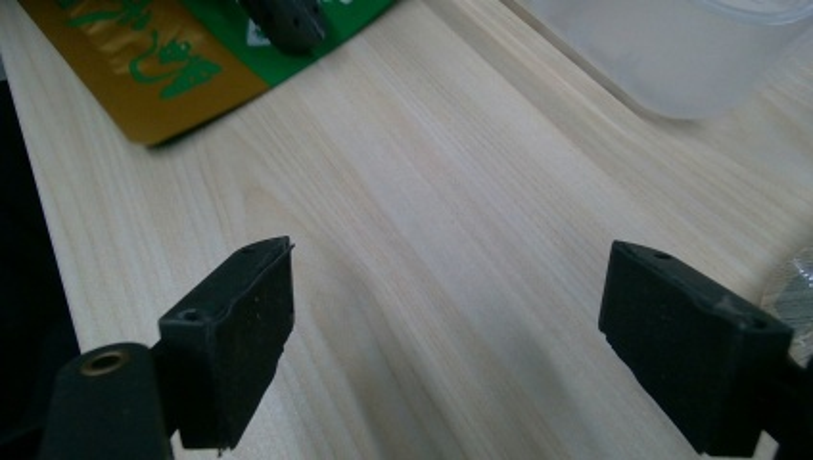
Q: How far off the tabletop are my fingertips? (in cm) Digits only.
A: 2.6
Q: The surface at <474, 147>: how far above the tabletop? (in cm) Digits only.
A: 0.0
